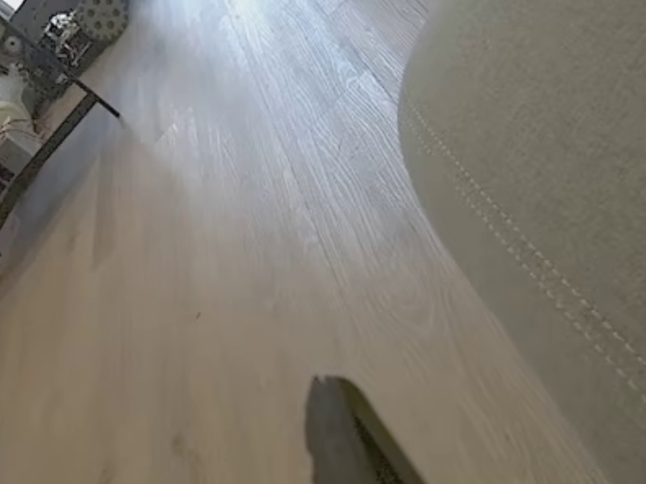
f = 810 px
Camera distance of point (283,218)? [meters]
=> 1.229m
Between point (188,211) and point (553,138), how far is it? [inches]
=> 49.9in
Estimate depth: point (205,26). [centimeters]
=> 219.3cm
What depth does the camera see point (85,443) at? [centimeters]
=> 128.8cm
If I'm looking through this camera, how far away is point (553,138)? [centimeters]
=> 31.7cm
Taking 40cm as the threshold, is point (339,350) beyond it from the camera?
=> Yep
